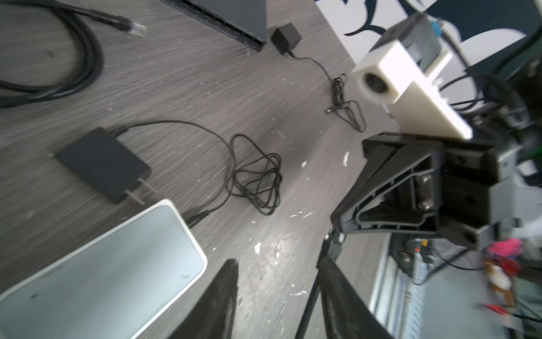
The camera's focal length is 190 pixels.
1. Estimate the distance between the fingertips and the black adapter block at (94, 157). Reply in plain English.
Measured from the fingertips, the black adapter block at (94, 157) is 15.8 centimeters away.
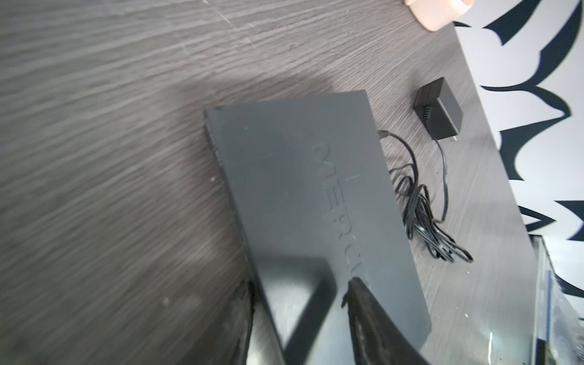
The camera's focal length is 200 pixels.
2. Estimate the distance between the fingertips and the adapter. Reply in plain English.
Measured from the fingertips, the adapter is 21.0 centimeters away.
